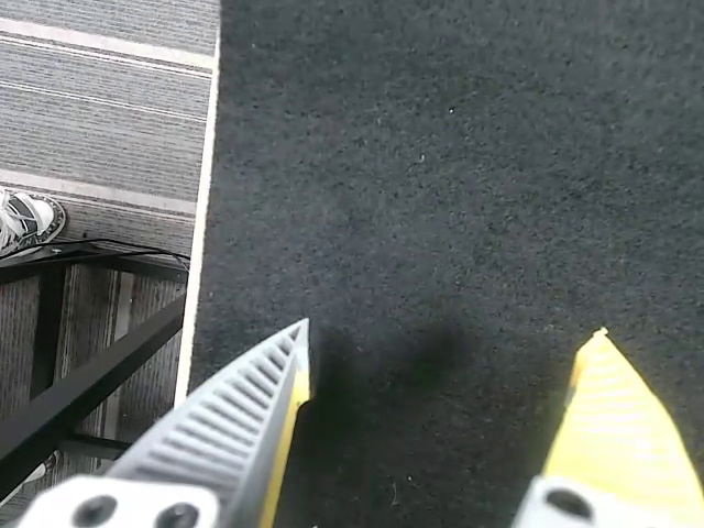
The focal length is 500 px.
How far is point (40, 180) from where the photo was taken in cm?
84.8

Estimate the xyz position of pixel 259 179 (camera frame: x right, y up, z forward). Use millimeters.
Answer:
(-23, 22, 140)

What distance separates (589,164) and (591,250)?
0.080ft

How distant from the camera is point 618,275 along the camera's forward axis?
0.146 metres

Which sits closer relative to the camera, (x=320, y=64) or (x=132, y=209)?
(x=320, y=64)

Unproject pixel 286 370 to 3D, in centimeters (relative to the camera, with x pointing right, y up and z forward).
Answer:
(-1.2, -2.5, 11.0)

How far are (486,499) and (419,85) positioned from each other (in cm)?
12.6

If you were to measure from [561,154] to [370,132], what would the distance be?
54 millimetres

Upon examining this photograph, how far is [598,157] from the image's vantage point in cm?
14.1

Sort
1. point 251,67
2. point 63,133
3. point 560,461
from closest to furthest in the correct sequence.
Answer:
point 560,461, point 251,67, point 63,133

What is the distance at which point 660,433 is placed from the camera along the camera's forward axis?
0.092m

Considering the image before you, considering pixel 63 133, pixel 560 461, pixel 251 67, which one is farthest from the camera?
pixel 63 133

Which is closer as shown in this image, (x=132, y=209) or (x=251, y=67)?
(x=251, y=67)

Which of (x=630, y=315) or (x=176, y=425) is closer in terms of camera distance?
(x=176, y=425)

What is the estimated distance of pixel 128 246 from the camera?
86.2cm

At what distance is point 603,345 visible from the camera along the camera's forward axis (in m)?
0.120

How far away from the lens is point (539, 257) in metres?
0.145

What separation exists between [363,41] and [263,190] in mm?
49

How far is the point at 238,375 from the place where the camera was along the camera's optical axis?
0.106 metres

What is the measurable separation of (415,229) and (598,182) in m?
0.053

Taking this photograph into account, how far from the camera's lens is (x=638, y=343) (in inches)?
5.86

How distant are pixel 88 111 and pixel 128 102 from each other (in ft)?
0.221

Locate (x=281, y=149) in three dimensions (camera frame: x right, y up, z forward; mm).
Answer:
(-17, 30, 139)
